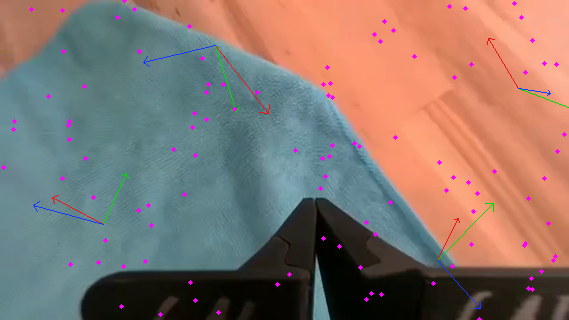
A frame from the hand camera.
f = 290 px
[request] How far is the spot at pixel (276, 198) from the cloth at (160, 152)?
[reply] about 2.9 inches
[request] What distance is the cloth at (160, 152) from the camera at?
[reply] about 6.5 inches
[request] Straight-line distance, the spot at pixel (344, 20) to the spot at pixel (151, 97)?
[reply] about 5.0 inches
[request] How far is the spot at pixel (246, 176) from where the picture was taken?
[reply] about 6.2 inches
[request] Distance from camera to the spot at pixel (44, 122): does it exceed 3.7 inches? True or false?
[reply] true
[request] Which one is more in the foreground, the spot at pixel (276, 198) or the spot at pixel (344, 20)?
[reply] the spot at pixel (276, 198)
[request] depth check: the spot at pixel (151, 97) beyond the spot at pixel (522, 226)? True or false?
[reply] true
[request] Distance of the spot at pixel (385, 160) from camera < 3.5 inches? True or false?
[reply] false
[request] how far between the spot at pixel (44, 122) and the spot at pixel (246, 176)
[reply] about 5.3 inches
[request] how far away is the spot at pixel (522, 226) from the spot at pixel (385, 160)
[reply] about 2.8 inches
